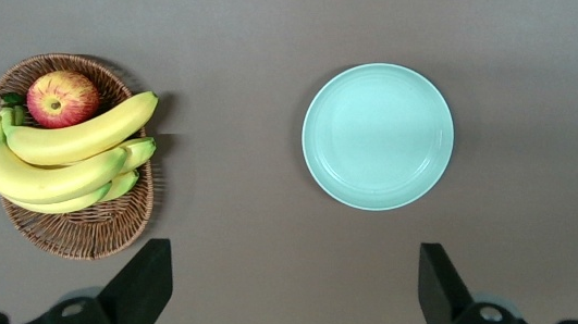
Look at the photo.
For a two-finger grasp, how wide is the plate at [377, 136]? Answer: About 20.1 cm, judging by the image.
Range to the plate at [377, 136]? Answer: Close to 57.1 cm.
